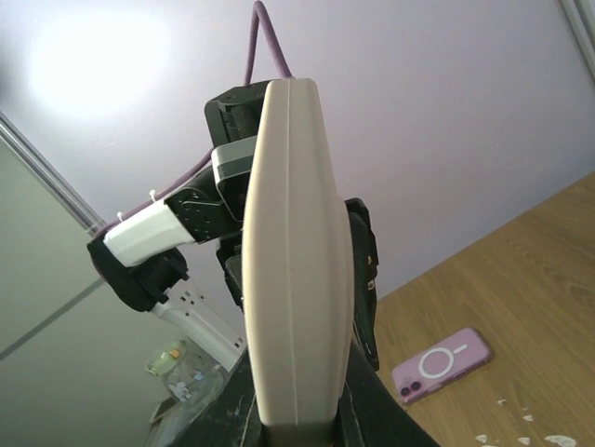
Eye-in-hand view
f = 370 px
The depth of the point at (x=142, y=170) is 78.3 cm.
From the viewpoint, the point at (x=210, y=342) is farther than the point at (x=549, y=367) by approximately 8.5 cm.
The point at (x=56, y=317) sits 95.2 cm from the camera.
The camera is separated from the point at (x=137, y=370) by 100.5 cm.
Seen from the camera, the point at (x=164, y=395) lies at a depth of 102.8 cm.
From the viewpoint of this photo, the point at (x=180, y=67) is 71.0 cm away.
